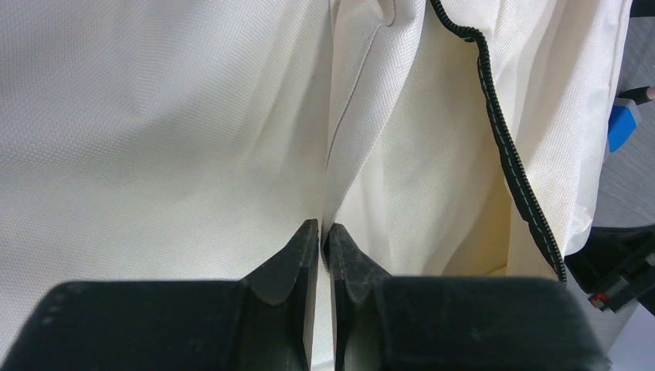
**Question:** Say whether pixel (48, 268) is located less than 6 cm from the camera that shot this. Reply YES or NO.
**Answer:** NO

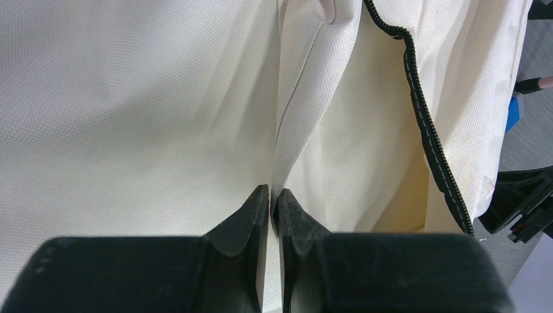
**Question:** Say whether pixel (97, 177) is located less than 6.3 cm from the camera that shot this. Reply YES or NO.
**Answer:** NO

